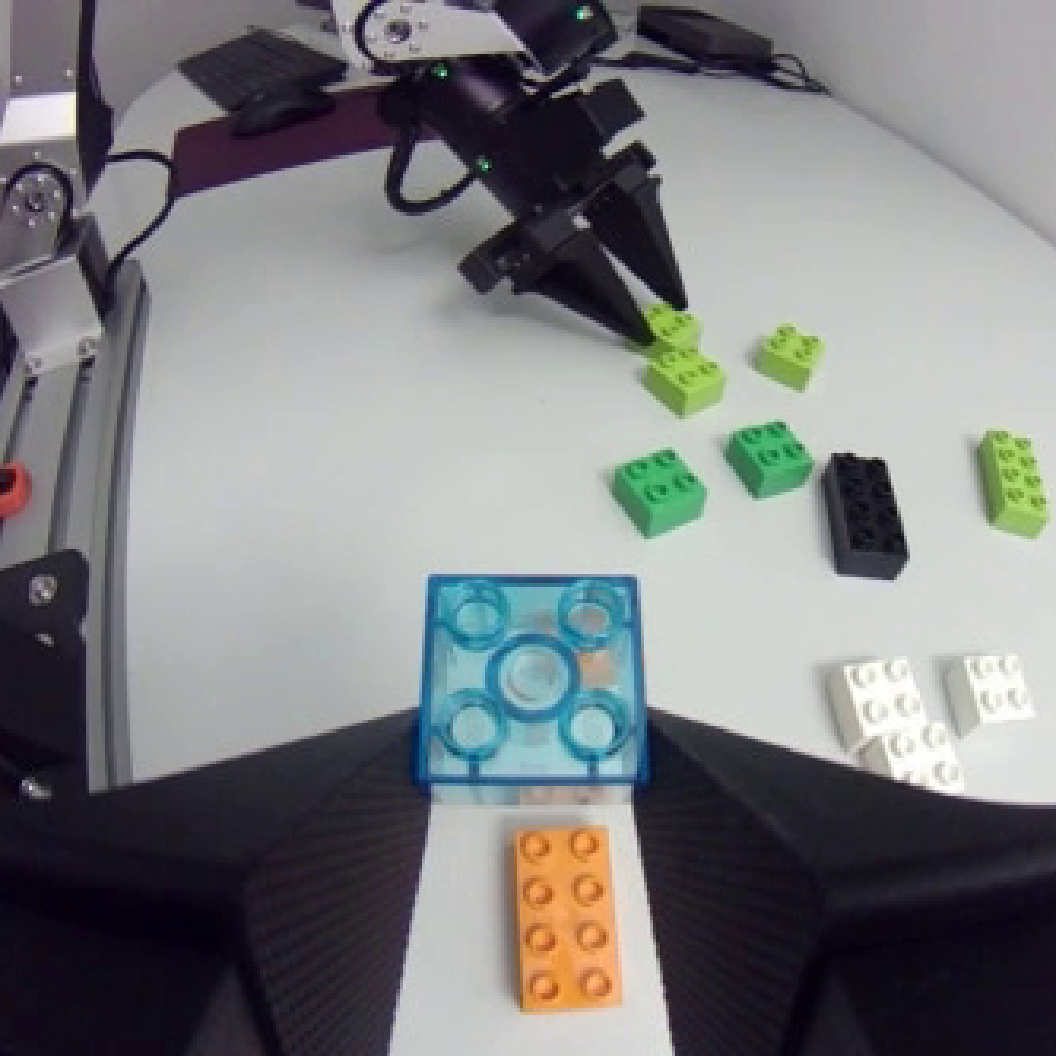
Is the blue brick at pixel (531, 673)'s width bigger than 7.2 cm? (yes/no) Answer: no
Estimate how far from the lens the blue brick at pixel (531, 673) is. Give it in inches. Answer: 4.2 in
